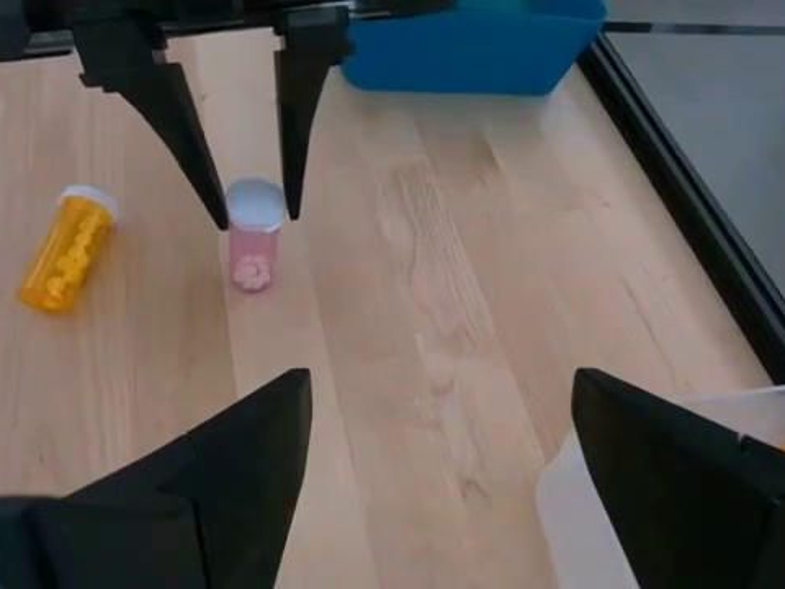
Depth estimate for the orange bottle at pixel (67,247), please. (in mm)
257
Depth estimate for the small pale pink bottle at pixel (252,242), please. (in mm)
239
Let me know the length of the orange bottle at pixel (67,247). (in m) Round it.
0.06
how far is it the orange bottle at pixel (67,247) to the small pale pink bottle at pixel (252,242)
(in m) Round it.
0.10
